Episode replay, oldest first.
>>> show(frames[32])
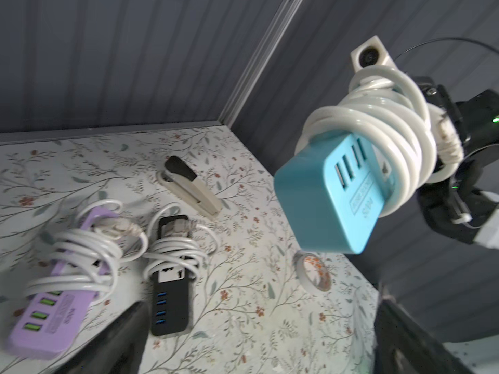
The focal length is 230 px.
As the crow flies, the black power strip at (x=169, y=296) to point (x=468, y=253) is 70.3cm.
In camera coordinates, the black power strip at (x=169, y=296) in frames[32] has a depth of 31.7cm.
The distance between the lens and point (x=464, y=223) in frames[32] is 25.6cm.
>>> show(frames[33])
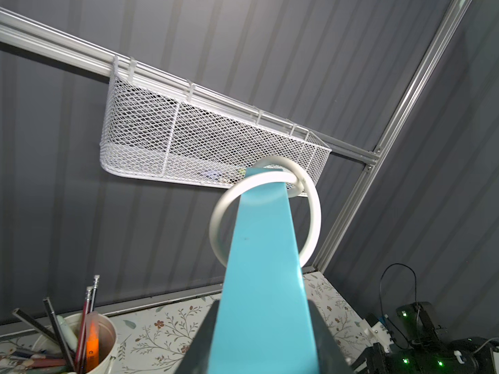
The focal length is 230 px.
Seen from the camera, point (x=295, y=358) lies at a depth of 6.2cm.
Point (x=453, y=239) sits 59.4cm from the camera.
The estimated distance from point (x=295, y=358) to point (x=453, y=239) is 76.2cm.
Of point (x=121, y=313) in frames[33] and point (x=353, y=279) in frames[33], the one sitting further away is point (x=353, y=279) in frames[33].
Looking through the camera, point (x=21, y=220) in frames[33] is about 38.1cm away.
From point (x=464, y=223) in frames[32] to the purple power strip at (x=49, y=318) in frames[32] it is 45.1cm.
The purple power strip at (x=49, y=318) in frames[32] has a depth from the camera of 23.6cm.
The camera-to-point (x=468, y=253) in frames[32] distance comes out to 55.5cm.
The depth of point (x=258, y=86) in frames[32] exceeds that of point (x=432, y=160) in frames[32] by 62.9cm.
